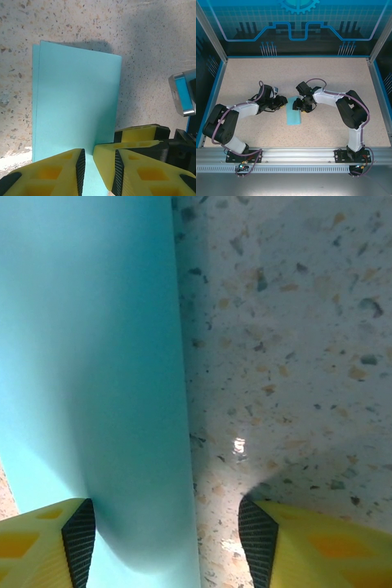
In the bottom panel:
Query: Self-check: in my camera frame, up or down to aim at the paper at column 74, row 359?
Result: up
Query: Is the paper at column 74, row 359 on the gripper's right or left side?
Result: left
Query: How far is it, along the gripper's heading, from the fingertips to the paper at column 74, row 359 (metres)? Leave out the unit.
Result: 0.007
